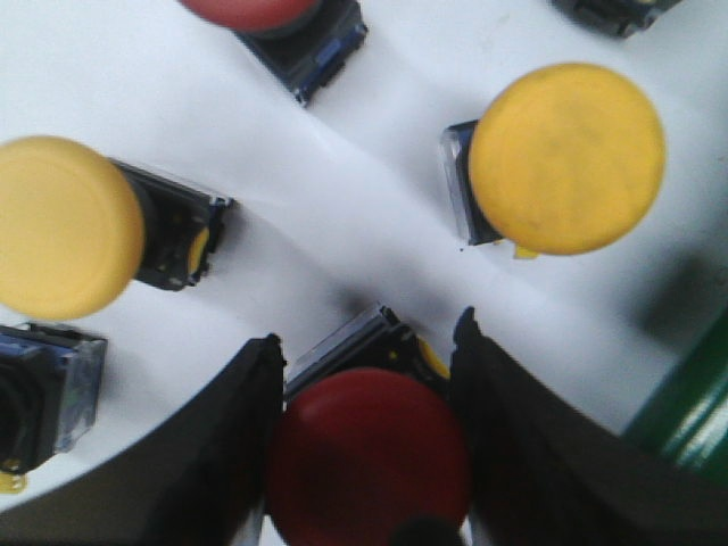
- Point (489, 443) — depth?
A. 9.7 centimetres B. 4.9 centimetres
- A. 9.7 centimetres
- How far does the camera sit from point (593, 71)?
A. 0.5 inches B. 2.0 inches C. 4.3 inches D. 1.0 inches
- C. 4.3 inches
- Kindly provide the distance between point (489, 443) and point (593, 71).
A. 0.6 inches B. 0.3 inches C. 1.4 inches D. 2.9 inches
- D. 2.9 inches
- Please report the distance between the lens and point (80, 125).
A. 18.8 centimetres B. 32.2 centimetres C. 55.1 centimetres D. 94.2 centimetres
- A. 18.8 centimetres
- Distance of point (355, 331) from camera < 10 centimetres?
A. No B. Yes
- A. No
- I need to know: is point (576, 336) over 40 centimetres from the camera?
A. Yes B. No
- B. No
